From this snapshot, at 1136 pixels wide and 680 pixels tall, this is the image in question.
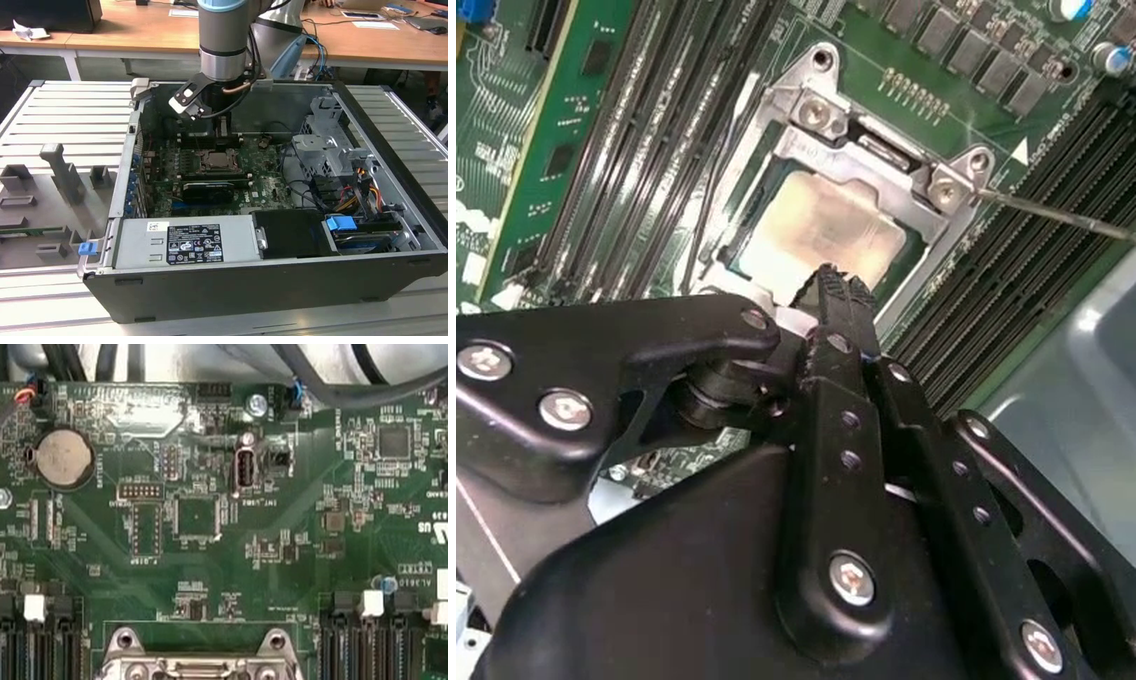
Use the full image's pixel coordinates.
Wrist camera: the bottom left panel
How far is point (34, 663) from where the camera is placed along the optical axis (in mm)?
183

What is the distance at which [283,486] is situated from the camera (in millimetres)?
205

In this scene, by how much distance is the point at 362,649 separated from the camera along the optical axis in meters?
0.194

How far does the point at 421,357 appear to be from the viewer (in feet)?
0.758

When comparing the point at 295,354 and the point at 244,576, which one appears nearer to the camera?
the point at 295,354

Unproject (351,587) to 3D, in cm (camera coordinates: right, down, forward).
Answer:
(4.7, 2.8, 20.1)

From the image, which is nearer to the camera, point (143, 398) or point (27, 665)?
point (27, 665)

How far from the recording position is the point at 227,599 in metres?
0.196

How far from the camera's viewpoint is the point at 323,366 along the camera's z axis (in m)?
0.226

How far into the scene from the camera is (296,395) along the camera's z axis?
19.1cm

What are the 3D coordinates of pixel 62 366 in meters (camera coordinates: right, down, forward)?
(-0.064, -0.057, 0.214)

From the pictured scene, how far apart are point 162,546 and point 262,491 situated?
0.139ft

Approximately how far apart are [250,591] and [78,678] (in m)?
0.070

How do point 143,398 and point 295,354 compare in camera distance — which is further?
point 143,398

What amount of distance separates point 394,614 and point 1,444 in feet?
0.509

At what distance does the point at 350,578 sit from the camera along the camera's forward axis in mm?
201

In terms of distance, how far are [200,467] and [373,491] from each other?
0.065m
